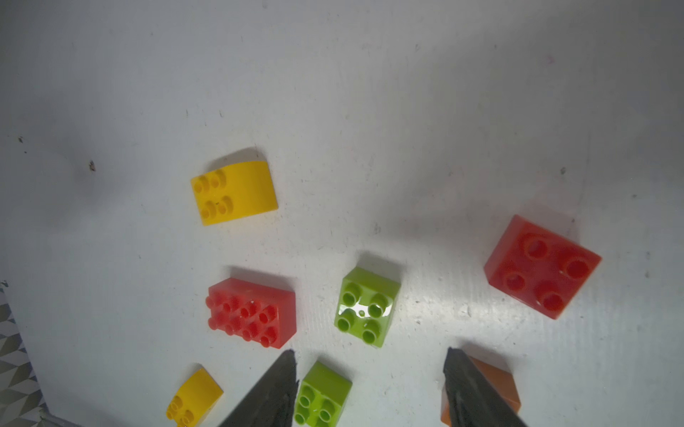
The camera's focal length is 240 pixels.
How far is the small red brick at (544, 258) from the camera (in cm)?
9.5
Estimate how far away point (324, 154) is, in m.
0.144
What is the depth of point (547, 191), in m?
0.110
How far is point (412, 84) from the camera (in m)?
0.120
